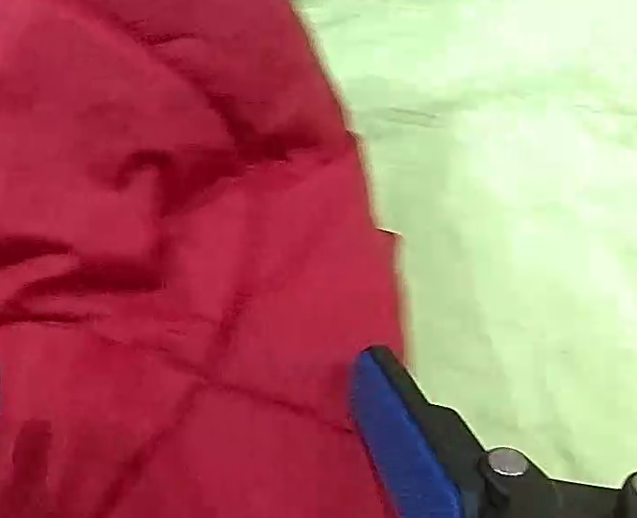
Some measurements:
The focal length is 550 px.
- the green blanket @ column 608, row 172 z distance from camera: 20.6 cm
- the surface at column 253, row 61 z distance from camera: 15.9 cm
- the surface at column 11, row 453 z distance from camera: 11.6 cm
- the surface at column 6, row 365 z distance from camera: 12.8 cm
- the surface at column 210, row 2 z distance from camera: 15.2 cm
